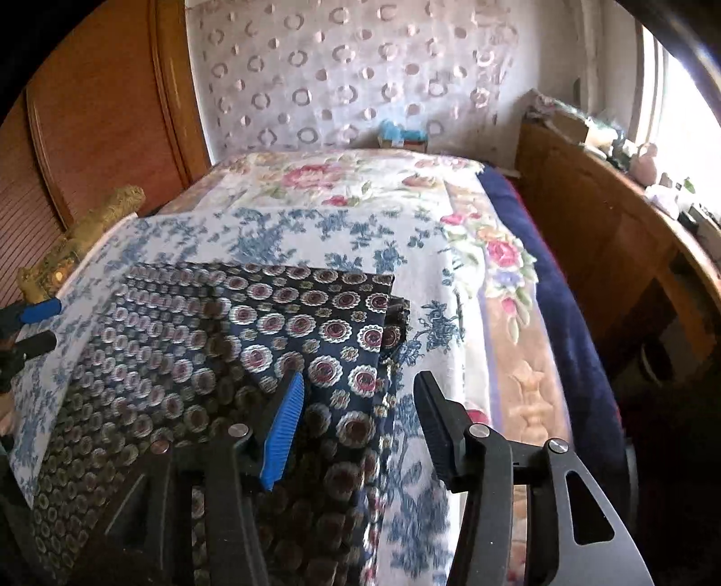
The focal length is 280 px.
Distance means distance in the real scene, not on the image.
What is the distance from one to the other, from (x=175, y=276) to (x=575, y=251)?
1501 millimetres

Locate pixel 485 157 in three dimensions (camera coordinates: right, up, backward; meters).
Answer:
(0.889, 1.060, -1.657)

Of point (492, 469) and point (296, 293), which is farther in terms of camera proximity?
point (296, 293)

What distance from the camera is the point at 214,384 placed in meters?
0.162

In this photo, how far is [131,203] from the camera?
36.5 centimetres

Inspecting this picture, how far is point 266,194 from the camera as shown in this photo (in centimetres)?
90.6

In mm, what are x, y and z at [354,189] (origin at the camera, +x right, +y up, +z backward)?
(-17, 408, -920)

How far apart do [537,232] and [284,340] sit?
93.2 cm

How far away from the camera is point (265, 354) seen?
0.169 m

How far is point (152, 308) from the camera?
21.0 cm

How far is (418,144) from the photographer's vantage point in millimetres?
1509

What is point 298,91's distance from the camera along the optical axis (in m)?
1.475

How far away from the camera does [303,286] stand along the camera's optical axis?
20.7cm

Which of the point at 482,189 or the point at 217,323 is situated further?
the point at 482,189

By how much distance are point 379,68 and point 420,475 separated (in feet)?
6.623

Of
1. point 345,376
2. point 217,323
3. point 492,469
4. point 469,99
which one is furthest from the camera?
point 469,99

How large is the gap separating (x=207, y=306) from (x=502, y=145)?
2104 millimetres
